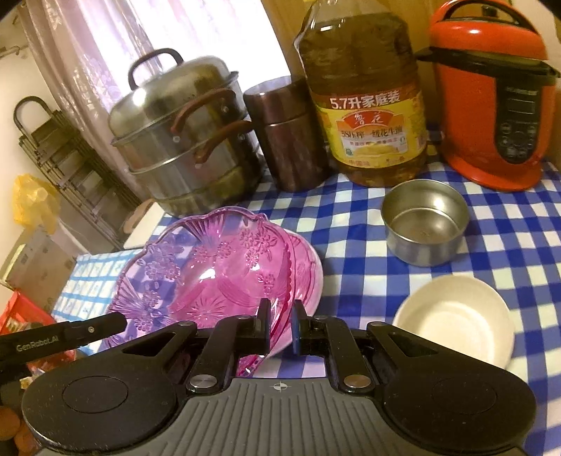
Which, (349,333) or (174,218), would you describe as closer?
(349,333)

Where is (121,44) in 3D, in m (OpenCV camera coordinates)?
(-0.944, -1.184, 1.002)

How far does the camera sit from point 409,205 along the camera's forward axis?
0.330 metres

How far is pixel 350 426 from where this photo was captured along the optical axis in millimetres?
42

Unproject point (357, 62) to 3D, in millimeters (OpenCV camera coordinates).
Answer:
(96, -223, 258)

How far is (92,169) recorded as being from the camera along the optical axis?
1.738 metres

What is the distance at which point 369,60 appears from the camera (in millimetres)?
253

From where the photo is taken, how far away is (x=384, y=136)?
0.322m

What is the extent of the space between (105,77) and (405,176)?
6.072 ft

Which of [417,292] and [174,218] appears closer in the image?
[417,292]

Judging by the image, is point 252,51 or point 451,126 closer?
point 451,126

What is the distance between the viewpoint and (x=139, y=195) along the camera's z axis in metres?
2.044

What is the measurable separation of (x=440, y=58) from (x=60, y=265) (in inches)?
72.61

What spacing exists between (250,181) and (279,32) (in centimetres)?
30.7

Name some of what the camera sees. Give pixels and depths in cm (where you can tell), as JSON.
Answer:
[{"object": "brown canister", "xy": [288, 137], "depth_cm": 40.9}, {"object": "pink dish", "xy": [305, 260], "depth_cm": 30.4}, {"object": "steel bowl", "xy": [424, 225], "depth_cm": 31.7}, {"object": "oil bottle", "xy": [365, 98], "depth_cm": 28.7}, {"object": "white bowl", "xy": [456, 316], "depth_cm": 22.2}, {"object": "red cooker", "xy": [491, 95]}]

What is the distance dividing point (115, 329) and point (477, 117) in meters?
0.472

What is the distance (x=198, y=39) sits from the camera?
3.372 ft

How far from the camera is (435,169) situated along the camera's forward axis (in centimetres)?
37.5
